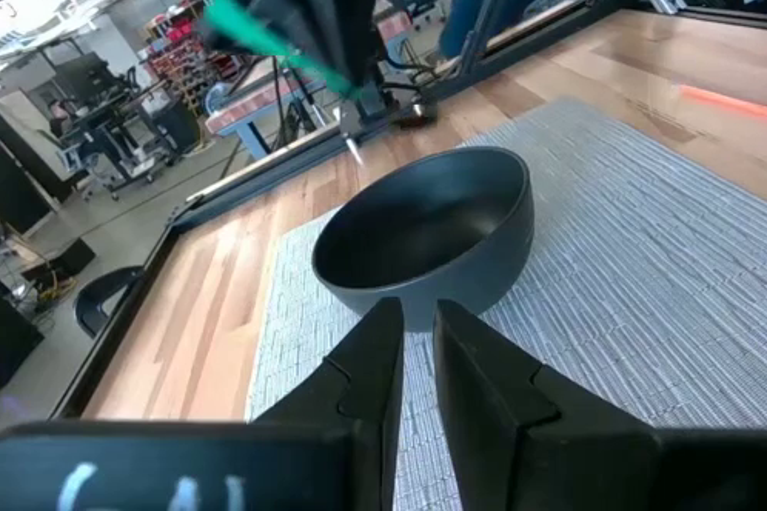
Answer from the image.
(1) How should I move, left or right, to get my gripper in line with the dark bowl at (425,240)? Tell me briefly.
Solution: Right for the dark bowl.
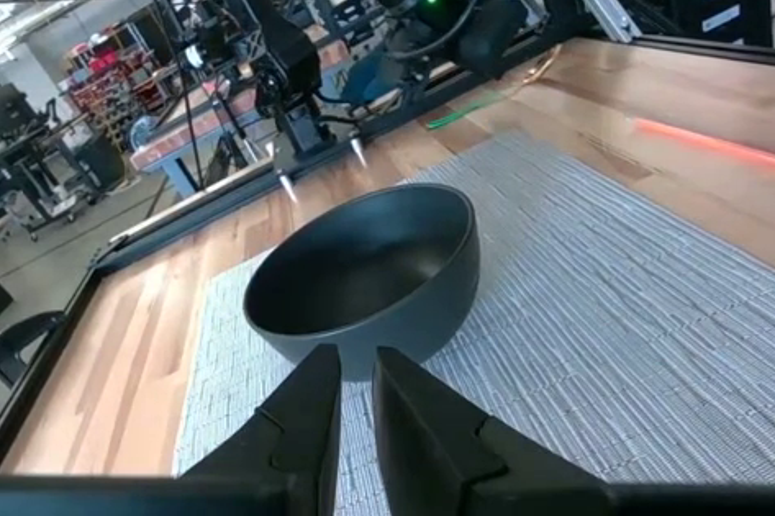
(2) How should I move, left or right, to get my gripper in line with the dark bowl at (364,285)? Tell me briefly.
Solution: Right for the dark bowl.
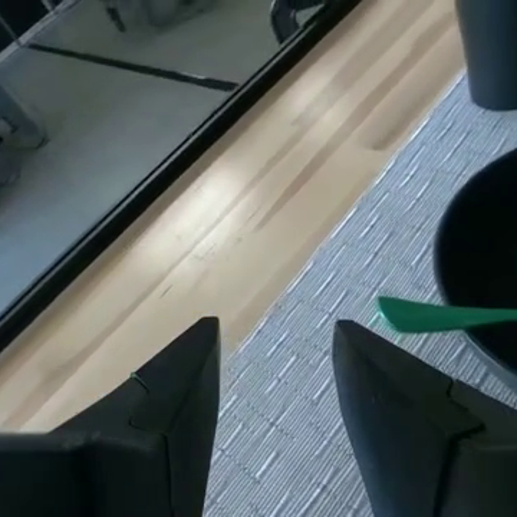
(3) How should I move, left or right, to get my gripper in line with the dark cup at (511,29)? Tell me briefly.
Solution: Right for the dark cup at (511,29).
